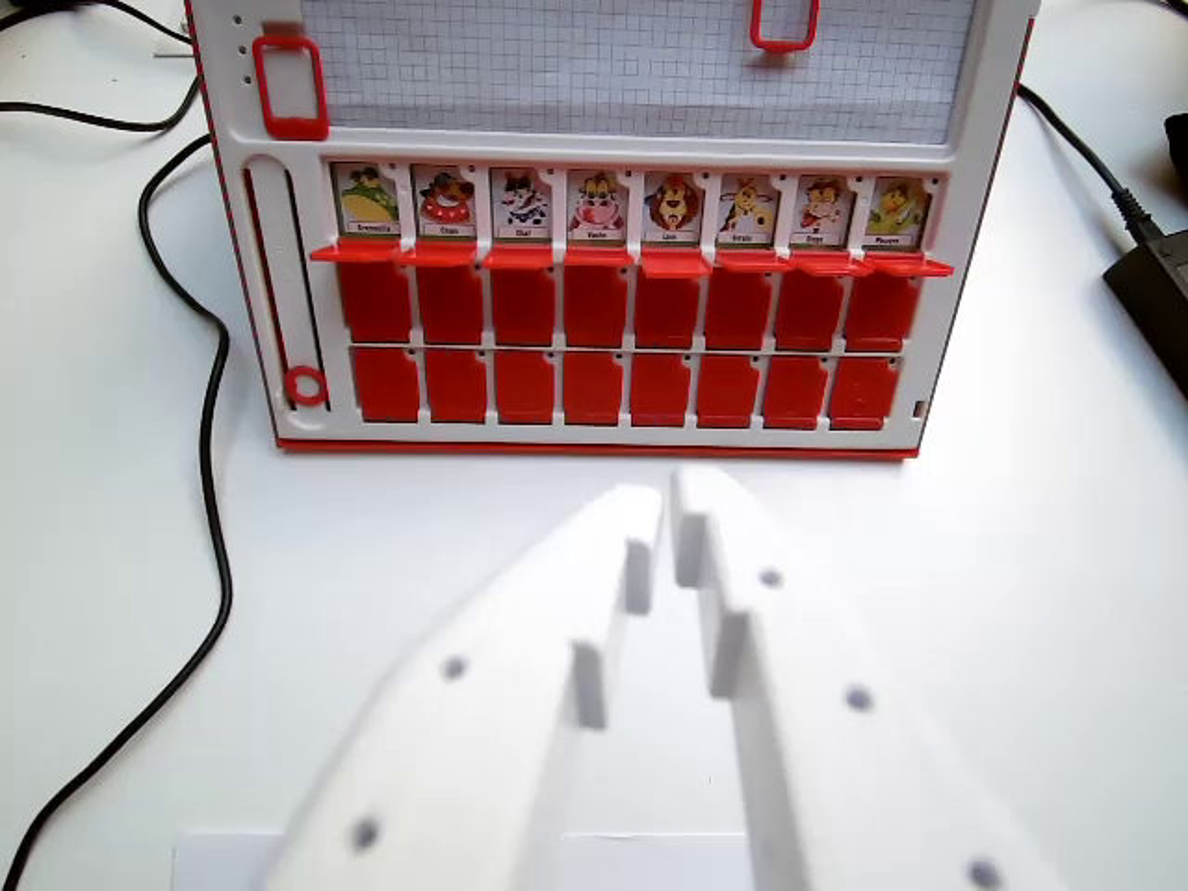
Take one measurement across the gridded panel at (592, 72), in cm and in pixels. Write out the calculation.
Physical span ~ 24.2 cm
Edges: (325, 72), (958, 72)
Apparent span = 958 - 325 = 633 px
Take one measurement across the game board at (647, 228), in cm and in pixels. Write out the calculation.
Physical span ~ 30.8 cm
Edges: (232, 228), (977, 228)
Apparent span = 977 - 232 = 745 px
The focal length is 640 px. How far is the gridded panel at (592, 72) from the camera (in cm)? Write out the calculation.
Depth = focal length * physical span / apparent span = 640 * 24.2 / 633 = 24.5 cm
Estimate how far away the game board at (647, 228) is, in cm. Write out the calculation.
Depth = focal length * physical span / apparent span = 640 * 30.8 / 745 = 26.5 cm
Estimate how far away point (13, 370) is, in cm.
32.4
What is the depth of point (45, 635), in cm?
28.1
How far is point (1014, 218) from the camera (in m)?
0.383
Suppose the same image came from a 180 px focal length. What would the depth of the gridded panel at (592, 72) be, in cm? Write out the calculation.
Depth = focal length * physical span / apparent span = 180 * 24.2 / 633 = 6.9 cm
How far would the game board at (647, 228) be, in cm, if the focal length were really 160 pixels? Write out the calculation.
Depth = focal length * physical span / apparent span = 160 * 30.8 / 745 = 6.6 cm
